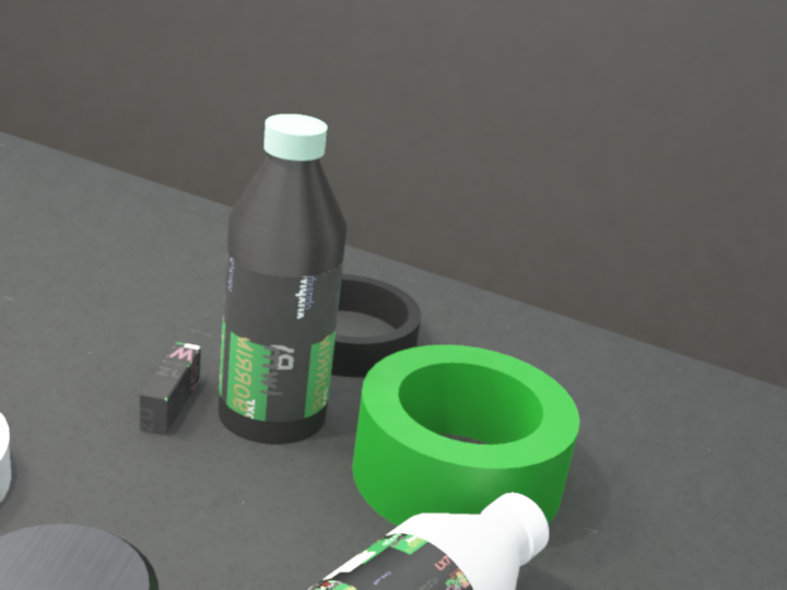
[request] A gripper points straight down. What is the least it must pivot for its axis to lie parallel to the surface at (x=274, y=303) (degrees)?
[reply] 0°
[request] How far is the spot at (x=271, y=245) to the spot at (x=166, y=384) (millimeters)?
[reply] 108 mm
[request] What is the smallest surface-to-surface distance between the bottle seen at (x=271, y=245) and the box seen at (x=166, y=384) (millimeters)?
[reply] 18 mm
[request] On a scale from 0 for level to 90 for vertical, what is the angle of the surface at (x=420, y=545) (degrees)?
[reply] 6°
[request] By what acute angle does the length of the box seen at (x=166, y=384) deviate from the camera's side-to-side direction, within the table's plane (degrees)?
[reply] 81°
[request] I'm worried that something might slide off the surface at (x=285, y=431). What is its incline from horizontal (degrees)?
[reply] 90°
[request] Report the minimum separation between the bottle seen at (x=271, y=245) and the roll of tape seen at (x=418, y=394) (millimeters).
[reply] 25 mm
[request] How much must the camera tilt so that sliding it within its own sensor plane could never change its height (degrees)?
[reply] 63°
